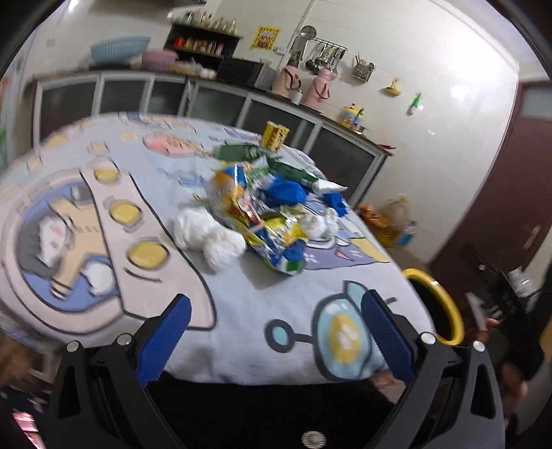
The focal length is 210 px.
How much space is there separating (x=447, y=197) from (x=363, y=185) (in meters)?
1.122

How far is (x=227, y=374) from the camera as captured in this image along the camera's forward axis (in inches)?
5.71

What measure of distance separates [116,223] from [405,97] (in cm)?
217.4

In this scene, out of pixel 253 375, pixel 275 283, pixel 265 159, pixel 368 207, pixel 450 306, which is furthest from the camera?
pixel 368 207

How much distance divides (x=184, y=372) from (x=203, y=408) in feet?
0.117

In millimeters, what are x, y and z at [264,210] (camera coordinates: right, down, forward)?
(-17, -36, 307)

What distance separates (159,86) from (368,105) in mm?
1827

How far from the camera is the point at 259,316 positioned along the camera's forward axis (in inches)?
7.27

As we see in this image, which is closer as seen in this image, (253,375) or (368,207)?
(253,375)

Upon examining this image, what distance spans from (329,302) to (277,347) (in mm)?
90

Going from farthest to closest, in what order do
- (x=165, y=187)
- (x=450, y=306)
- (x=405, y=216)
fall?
(x=405, y=216), (x=450, y=306), (x=165, y=187)

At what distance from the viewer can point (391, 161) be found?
5.516ft

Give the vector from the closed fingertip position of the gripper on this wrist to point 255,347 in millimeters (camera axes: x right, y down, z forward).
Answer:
(-18, 61, 32)

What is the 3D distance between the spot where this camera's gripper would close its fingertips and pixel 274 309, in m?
0.076

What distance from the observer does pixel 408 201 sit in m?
1.773

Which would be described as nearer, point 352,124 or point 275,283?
point 275,283

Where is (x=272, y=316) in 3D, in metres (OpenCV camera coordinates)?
(-0.003, 0.076, 0.190)

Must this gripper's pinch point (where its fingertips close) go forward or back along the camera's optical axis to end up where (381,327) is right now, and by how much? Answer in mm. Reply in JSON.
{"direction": "back", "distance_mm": 47}

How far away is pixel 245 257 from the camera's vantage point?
0.778 ft

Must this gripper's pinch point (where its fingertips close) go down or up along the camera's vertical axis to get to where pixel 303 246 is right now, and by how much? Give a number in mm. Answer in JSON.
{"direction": "up", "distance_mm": 23}

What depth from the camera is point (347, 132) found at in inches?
49.11

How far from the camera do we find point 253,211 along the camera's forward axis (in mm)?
251

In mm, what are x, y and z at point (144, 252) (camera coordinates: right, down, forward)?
(-134, 17, 185)

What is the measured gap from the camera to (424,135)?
4.729 ft

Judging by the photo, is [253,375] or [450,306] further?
[450,306]

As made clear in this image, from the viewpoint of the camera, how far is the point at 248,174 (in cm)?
34.1

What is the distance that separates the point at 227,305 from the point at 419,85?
2.238 metres
